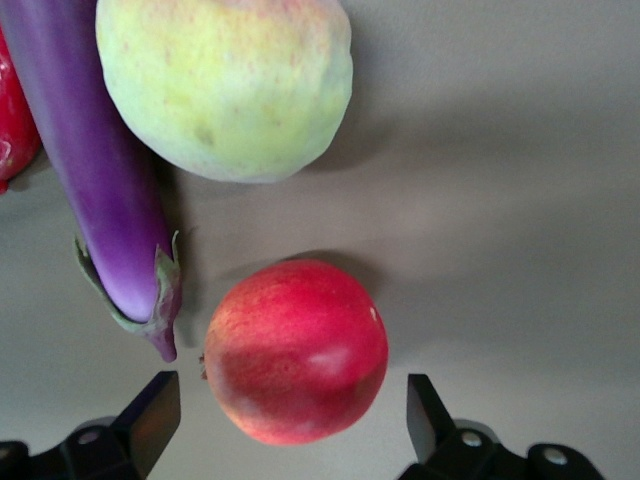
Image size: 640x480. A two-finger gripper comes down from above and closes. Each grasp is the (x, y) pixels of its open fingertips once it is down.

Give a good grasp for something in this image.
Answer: [[200, 309], [398, 373]]

